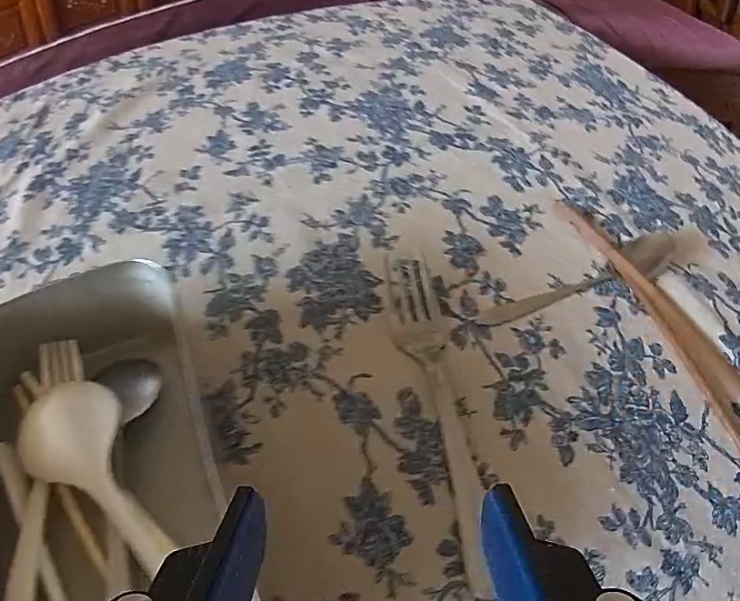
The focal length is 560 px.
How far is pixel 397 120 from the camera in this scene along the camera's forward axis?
429 millimetres

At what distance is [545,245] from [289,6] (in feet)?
2.77

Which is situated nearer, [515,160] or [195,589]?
[195,589]

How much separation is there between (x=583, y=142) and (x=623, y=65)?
0.721 feet

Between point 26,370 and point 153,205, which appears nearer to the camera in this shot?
point 26,370

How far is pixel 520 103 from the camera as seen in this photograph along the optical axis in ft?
1.50

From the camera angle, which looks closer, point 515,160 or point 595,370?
point 595,370

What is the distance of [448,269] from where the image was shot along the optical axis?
31.5 cm

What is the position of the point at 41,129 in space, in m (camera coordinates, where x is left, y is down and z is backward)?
(0.315, -0.173, -0.457)

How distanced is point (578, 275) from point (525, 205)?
2.61 inches

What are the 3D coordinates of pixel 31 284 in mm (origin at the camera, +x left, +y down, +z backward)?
(219, -16, -315)

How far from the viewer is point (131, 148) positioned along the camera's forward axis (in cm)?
41.6

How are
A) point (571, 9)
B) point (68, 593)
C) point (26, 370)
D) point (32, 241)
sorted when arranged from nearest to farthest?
1. point (68, 593)
2. point (26, 370)
3. point (32, 241)
4. point (571, 9)

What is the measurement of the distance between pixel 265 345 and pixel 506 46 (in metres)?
0.45

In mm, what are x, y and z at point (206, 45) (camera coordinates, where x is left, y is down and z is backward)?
(180, -287, -560)

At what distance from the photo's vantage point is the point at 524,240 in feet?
1.09

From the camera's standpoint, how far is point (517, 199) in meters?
0.36

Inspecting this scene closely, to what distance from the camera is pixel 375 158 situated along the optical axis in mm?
388

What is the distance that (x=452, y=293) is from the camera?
303mm

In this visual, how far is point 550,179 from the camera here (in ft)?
1.24

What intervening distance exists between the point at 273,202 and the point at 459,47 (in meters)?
0.31

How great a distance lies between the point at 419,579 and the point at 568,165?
1.029 feet

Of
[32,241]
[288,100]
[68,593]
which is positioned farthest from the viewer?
[288,100]
